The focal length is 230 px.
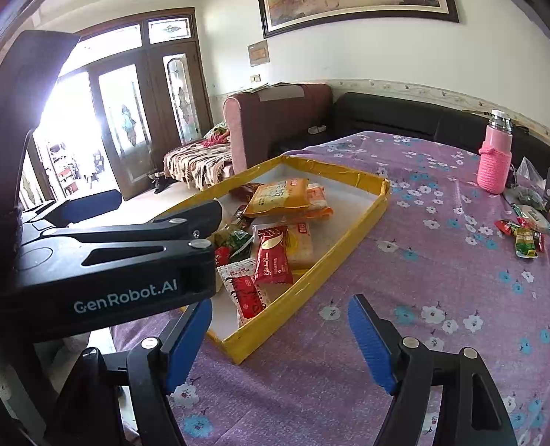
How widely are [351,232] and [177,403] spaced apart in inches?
8.65

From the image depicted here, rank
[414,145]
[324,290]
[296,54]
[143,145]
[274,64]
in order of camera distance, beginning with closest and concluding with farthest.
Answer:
[324,290] < [414,145] < [296,54] < [274,64] < [143,145]

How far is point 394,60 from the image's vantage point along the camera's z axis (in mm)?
1239

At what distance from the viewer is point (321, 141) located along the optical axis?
1.54 m

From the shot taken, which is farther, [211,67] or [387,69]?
[211,67]

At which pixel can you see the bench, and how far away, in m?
[439,278], 0.198 m

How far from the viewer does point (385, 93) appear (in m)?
1.44

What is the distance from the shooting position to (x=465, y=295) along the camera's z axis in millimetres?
171

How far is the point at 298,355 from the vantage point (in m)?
0.16

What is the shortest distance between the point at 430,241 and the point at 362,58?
6.165 ft

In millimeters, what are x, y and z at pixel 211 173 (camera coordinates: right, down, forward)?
(-521, -411, 1811)

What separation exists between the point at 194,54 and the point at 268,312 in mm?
3687

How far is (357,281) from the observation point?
21.8cm

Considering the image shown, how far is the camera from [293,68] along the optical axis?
1918 mm

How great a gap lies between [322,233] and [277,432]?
0.23 metres

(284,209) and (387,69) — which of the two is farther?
(387,69)

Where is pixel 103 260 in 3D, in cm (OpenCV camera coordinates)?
(-5.2, 1.0, 5.4)

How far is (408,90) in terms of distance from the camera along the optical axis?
4.223 feet
